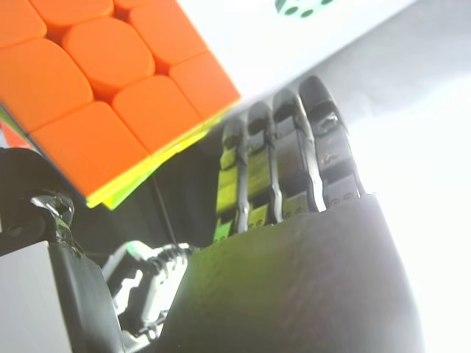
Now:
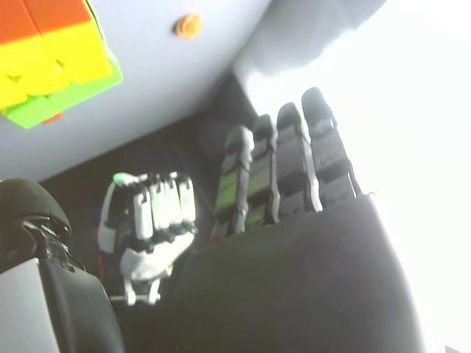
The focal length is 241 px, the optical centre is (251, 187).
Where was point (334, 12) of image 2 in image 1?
[362, 104]
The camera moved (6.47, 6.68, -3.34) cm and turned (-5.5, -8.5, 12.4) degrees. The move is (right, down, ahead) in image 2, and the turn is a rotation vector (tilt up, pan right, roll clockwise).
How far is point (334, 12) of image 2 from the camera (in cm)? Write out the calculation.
Same point in image 1: (362, 104)
Lens distortion: small
With the camera's turn undone = (362, 104) rotated by (5.5, 8.5, -12.4) degrees = (388, 40)
Shift in x = 388 - 334 = 54 px
Pixels from centre = 388 - 251 = 137 px
Depth = (focal length * move right - pixels from centre * move ahead) / shift = (241 * 6.47 - 137 * (-3.34)) / 54 = (1559.27 - (-457.58)) / 54 = 2016.85 / 54 = 37.3 cm
